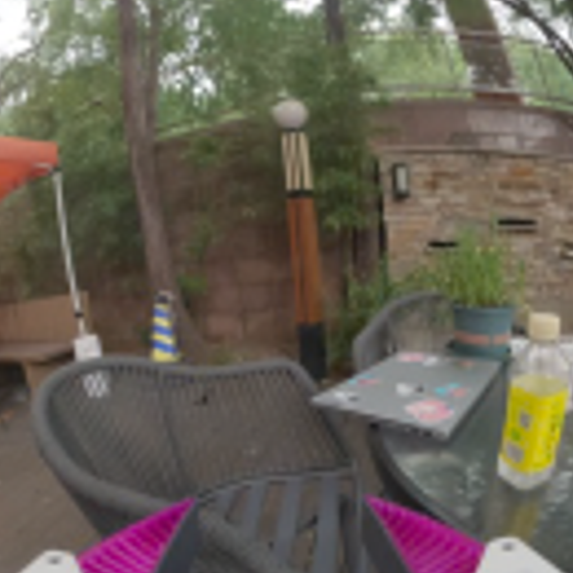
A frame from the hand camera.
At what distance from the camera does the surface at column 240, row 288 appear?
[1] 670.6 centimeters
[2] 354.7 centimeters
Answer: 2
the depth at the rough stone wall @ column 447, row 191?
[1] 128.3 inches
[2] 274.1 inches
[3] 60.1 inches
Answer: 1
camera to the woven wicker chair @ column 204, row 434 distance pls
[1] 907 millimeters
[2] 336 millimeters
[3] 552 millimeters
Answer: 1
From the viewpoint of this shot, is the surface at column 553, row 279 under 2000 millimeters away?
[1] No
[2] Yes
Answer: 1
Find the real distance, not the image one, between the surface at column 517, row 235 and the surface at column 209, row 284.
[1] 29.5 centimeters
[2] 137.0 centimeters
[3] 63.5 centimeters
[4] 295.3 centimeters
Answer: 4
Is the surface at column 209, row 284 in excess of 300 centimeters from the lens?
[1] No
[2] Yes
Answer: 2
